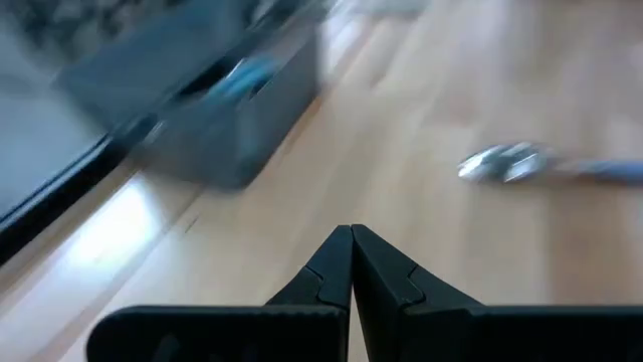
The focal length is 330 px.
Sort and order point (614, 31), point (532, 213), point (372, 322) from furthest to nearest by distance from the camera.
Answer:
point (614, 31) → point (532, 213) → point (372, 322)

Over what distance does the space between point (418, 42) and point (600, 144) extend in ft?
0.725

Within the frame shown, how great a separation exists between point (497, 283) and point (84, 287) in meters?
0.239

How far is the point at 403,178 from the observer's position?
0.230 m

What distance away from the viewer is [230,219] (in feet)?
0.728

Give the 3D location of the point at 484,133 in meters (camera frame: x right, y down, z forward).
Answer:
(0.126, -0.040, 0.253)

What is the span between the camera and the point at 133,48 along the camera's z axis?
27.9cm

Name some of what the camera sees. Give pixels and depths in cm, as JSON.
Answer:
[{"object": "spoon", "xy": [507, 164], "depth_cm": 22.0}, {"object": "grey bin", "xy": [201, 111], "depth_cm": 18.5}]

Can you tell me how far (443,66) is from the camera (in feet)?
1.092

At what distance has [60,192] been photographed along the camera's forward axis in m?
0.245

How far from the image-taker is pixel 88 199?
0.253m

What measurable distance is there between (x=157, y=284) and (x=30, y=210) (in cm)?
12.4

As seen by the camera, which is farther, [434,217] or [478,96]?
[478,96]

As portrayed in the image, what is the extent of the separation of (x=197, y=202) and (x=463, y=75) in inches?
10.60

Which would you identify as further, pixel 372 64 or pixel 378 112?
pixel 372 64

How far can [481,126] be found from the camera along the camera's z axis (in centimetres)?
25.9

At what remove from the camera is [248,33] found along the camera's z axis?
350 millimetres

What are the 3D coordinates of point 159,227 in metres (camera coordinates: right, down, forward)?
(-0.114, 0.030, 0.224)
